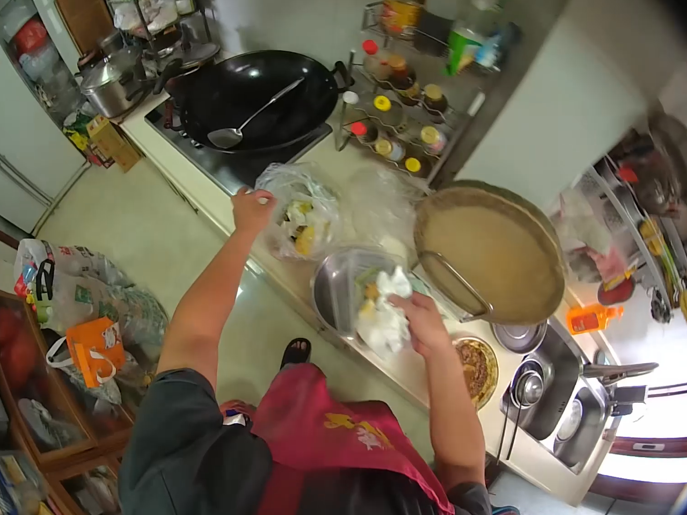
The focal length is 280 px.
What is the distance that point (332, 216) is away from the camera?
25.21 inches

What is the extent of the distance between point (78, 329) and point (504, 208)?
4.705 feet

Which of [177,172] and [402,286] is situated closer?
[402,286]

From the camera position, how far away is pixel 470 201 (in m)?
0.438

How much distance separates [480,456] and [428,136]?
0.588 metres

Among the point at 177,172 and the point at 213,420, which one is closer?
the point at 213,420

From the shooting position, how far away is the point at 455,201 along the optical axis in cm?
45.9

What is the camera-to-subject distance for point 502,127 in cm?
44.8

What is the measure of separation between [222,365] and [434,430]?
1.292 meters

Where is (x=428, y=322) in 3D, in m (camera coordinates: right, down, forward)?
(0.134, 0.101, 0.416)

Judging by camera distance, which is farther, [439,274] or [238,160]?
[238,160]

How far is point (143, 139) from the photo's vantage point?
2.758 feet

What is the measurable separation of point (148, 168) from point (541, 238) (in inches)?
84.50

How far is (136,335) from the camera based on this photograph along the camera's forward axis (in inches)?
44.43

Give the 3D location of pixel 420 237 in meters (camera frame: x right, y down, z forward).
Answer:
(0.174, -0.046, 0.614)

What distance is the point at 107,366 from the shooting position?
29.30 inches

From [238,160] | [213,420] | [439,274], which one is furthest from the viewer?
[238,160]

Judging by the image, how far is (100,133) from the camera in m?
1.188

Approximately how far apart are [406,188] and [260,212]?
395 millimetres

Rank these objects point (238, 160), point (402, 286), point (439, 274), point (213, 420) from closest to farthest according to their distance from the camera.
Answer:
point (213, 420) → point (402, 286) → point (439, 274) → point (238, 160)

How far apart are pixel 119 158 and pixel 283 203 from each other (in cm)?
184.4

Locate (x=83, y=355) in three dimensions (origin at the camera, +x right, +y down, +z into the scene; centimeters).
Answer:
(-95.9, 36.2, 64.7)

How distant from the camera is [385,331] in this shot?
1.311 feet
